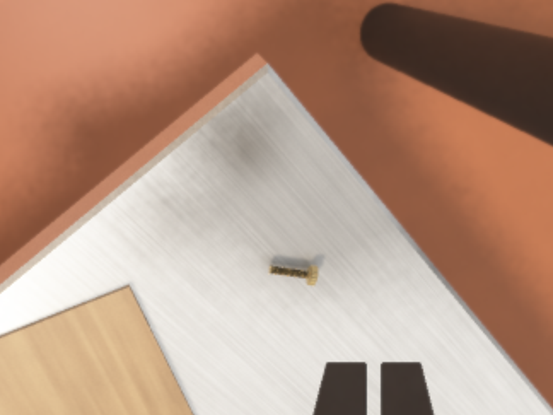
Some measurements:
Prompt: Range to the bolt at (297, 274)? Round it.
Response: Around 24 cm.

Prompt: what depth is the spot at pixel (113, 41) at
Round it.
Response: Around 94 cm.

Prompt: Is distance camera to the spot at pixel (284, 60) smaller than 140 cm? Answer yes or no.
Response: Yes.

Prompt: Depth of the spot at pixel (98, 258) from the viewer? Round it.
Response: Around 23 cm.

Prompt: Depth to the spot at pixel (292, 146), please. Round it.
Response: Around 23 cm.

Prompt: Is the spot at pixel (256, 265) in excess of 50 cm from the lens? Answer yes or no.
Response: No.

